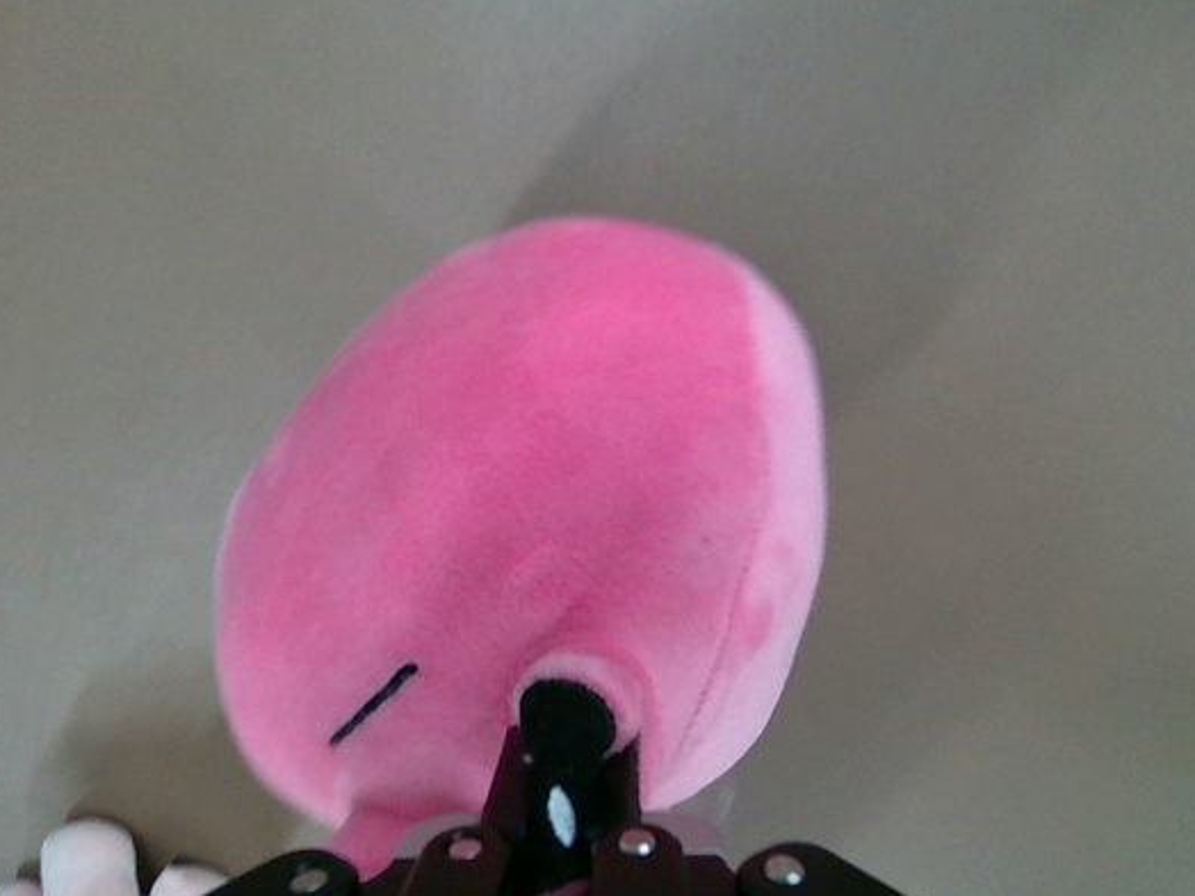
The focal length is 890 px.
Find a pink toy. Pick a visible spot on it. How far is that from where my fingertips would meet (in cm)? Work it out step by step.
Where the fingertips would meet: pixel (572, 774), depth ≈ 16.4 cm
Pink toy: pixel (550, 470), depth ≈ 18.5 cm
Ahead = object depth - fingertip depth = 18.5 - 16.4 = 2.1 cm
Right of the fingertips ≈ -0.6 cm
Down from the fingertips ≈ -5.6 cm
Total distance = √(ahead² + right² + down²) = √(2.1² + (-0.6)² + (-5.6)²) = 6.0 cm
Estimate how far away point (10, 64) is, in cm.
31.4
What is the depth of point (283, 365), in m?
0.357
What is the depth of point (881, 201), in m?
0.339
